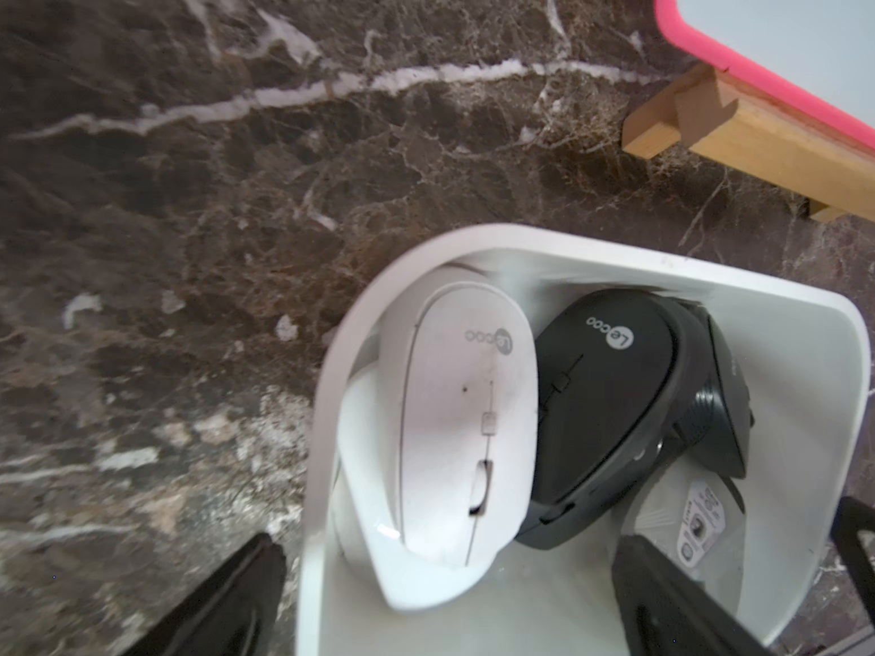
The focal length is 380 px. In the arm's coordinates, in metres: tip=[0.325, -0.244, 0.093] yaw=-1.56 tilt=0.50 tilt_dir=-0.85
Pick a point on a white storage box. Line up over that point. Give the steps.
White storage box: pixel (806, 397)
Going straight down, the gripper lands at: (424, 510)
Error right in the picture ≈ 0.197 m
Error up in the picture ≈ 0.009 m
Picture right, in the arm's axes = (cos(yaw), sin(yaw)) = (cos(-1.56), sin(-1.56)) = (0.011, -1.000)
Picture up, in the arm's axes = (-sin(yaw), cos(yaw)) = (1.000, 0.011)
Move = error right · picture right + error up · picture up = 0.197 · (0.011, -1.000) + 0.009 · (1.000, 0.011) = (0.011, -0.197) m
Goal = tip + move = (0.325, -0.244) + (0.011, -0.197) = (0.336, -0.441) m
Distance to move = √(0.011² + (-0.197)²) = 0.197 m
Lined up already (within 0.02 m)? 0.197 ≥ 0.02, so no
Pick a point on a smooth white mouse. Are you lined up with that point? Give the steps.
Smooth white mouse: pixel (458, 350)
Going straight down, the gripper lands at: (424, 510)
Error right in the picture ≈ 0.014 m
Error up in the picture ≈ 0.043 m
Picture right, in the arm's axes = (cos(yaw), sin(yaw)) = (cos(-1.56), sin(-1.56)) = (0.011, -1.000)
Picture up, in the arm's axes = (-sin(yaw), cos(yaw)) = (1.000, 0.011)
Move = error right · picture right + error up · picture up = 0.014 · (0.011, -1.000) + 0.043 · (1.000, 0.011) = (0.043, -0.014) m
Goal = tip + move = (0.325, -0.244) + (0.043, -0.014) = (0.368, -0.258) m
Distance to move = √(0.043² + (-0.014)²) = 0.045 m
Lined up (within 0.02 m)? 0.045 ≥ 0.02, so no
